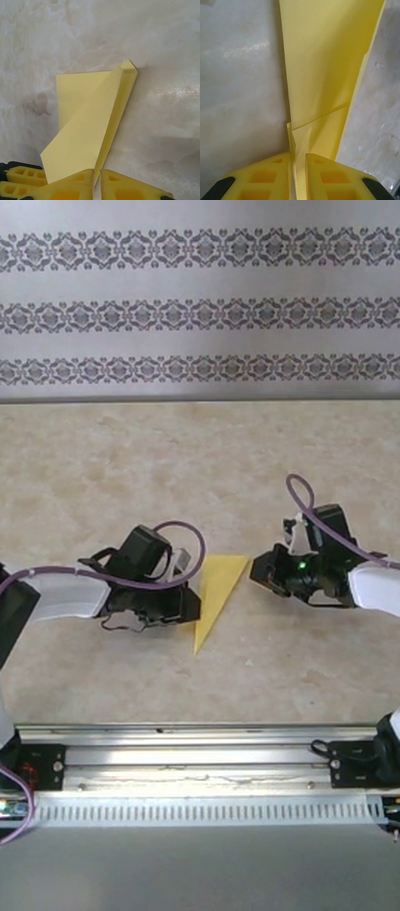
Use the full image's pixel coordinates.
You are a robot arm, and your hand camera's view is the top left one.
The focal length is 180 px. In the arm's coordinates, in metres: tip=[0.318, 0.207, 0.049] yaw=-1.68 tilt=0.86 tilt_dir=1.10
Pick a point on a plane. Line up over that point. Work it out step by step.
Plane: at (87, 122)
Where the gripper would land: (139, 156)
Gap right in the picture: about -0.047 m
Gap up in the picture: about 0.016 m
Picture right, in the arm's axes = (cos(yaw), sin(yaw)) = (cos(-1.68), sin(-1.68)) = (-0.109, -0.994)
Picture up, in the arm's axes = (-sin(yaw), cos(yaw)) = (0.994, -0.109)
Move = gap right * picture right + gap up * picture up = -0.047 * (-0.109, -0.994) + 0.016 * (0.994, -0.109) = (0.021, 0.045) m
Goal = tip + move = (0.318, 0.207) + (0.021, 0.045) = (0.339, 0.252) m
Length of the move = sqrt(0.021^2 + 0.045^2) = 0.050 m
Lined up already (within 0.02 m)? 0.050 >= 0.02, so no
